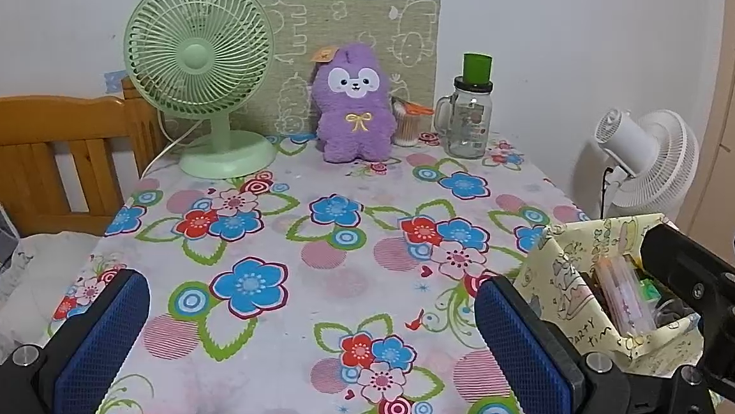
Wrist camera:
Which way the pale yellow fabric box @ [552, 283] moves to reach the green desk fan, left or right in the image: left.
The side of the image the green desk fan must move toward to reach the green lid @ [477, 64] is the right.
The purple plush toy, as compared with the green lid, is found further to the left in the image.
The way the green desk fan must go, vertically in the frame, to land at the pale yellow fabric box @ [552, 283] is down.
